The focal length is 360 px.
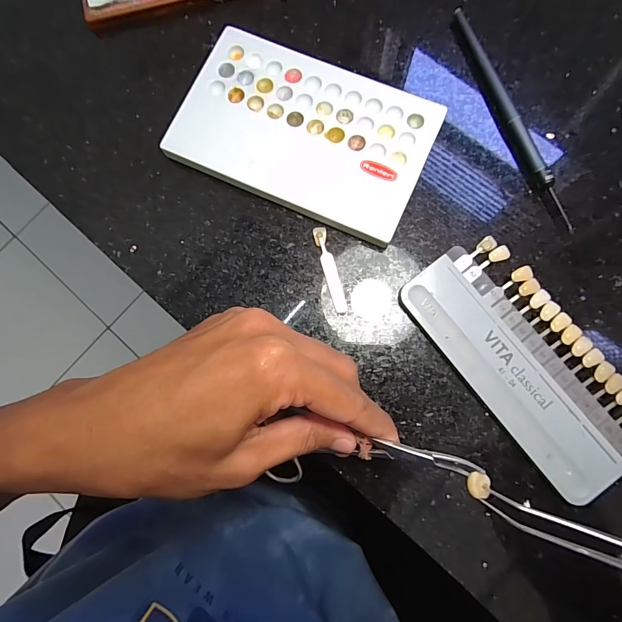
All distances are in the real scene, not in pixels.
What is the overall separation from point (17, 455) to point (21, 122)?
0.226 metres

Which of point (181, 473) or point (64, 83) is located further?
point (64, 83)

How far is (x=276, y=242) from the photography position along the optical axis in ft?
0.741

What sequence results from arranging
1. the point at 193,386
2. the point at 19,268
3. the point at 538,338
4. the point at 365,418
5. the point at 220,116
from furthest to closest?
the point at 19,268
the point at 220,116
the point at 538,338
the point at 365,418
the point at 193,386

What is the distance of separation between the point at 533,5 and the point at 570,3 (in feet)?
0.081

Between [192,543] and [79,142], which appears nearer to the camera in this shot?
[79,142]

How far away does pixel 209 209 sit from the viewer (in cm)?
23.0

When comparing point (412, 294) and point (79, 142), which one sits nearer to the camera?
point (412, 294)

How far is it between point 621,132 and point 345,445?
0.256m

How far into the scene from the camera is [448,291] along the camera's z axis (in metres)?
0.210

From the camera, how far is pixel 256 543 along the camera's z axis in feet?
0.983

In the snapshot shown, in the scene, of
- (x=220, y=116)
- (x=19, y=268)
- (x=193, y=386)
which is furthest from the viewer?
(x=19, y=268)

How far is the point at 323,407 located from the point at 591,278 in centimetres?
18.3

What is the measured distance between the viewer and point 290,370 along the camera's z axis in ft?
0.463

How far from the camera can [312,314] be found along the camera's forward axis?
0.716 feet

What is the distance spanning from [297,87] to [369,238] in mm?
108

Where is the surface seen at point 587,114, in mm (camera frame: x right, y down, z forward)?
(175, -125, 230)

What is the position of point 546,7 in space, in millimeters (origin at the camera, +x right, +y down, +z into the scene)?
(157, -202, 242)

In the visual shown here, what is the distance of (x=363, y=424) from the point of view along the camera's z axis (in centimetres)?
16.2

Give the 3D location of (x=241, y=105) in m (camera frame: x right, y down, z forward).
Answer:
(-0.044, -0.130, 0.229)

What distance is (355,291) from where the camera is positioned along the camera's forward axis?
21.9 centimetres

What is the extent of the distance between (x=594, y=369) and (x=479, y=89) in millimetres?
186

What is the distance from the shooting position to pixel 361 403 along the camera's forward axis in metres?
0.160
